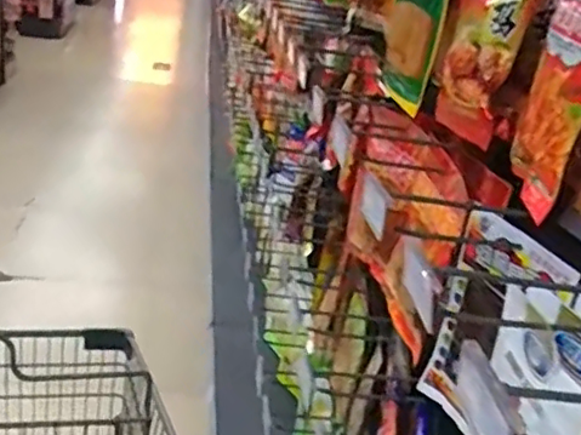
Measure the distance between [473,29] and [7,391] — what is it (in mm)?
970

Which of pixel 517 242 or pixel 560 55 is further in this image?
pixel 517 242

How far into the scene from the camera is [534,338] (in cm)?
62.1

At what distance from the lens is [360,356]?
1.21 meters

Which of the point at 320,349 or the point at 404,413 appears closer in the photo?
the point at 404,413

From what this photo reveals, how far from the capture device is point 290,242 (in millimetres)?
1985

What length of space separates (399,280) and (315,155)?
846 millimetres

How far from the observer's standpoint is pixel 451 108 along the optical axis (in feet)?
2.86

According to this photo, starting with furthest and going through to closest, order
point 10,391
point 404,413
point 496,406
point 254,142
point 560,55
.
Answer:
point 254,142 > point 10,391 > point 404,413 > point 560,55 > point 496,406

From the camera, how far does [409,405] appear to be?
1035 mm

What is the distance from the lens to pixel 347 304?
1390 millimetres

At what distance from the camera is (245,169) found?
2.68 m

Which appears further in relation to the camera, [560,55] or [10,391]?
[10,391]

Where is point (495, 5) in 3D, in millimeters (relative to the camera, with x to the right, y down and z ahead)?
(226, -234, 777)

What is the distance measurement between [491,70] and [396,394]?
0.51 metres

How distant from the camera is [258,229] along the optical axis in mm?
2317

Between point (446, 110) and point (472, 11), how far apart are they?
12.8cm

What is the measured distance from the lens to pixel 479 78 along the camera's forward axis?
2.611ft

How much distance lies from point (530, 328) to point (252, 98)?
2255 mm

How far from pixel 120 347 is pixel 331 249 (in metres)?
0.49

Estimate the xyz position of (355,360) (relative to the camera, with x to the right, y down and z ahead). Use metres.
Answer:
(0.112, 0.247, 1.218)

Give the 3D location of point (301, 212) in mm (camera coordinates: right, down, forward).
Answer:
(28, -13, 1852)

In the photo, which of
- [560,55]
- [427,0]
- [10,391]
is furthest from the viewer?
[10,391]
